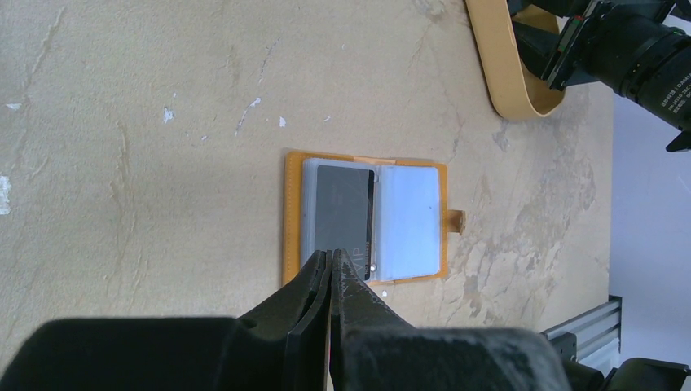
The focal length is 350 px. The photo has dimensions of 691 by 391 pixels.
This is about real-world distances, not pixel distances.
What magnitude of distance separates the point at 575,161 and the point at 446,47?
0.31 metres

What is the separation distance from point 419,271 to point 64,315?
0.779ft

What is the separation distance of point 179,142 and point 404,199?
17.2cm

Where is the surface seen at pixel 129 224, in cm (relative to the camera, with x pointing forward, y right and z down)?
(18.8, -12.0, 1.4)

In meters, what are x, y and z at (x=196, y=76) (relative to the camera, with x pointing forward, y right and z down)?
(0.206, -0.091, -0.072)

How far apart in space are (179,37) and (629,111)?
2.305 feet

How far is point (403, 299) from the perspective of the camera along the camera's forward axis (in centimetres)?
31.1

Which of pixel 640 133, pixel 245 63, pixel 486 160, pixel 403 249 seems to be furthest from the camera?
pixel 640 133

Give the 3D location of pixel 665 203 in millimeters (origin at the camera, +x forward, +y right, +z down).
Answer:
(561, 509, 7)

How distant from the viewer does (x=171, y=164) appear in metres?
0.20

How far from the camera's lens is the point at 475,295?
0.38 m

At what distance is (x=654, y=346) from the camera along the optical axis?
582 millimetres

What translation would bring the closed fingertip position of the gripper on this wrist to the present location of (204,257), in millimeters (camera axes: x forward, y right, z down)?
(63, -81, 10)

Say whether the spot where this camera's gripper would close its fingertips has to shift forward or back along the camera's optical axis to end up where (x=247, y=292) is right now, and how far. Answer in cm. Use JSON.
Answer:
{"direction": "forward", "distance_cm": 7.9}

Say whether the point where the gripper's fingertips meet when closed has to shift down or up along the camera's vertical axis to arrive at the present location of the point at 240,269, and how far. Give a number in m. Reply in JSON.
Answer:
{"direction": "down", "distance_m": 0.020}

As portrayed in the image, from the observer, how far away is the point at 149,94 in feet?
0.63

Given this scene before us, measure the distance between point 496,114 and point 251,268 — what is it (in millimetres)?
312

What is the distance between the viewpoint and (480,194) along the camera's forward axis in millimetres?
376

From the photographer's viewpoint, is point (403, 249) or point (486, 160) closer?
point (403, 249)

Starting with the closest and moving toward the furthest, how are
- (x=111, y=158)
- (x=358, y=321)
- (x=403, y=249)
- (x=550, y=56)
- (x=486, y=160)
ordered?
1. (x=358, y=321)
2. (x=111, y=158)
3. (x=403, y=249)
4. (x=550, y=56)
5. (x=486, y=160)

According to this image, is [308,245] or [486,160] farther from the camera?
[486,160]

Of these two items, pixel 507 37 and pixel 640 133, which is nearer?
pixel 507 37

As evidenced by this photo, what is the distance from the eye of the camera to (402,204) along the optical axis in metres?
0.29

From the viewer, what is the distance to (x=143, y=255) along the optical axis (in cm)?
19.2

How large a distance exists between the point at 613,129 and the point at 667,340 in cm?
36.1

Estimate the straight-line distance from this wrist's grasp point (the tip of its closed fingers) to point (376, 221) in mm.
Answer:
130

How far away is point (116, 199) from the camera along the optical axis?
18.4 cm
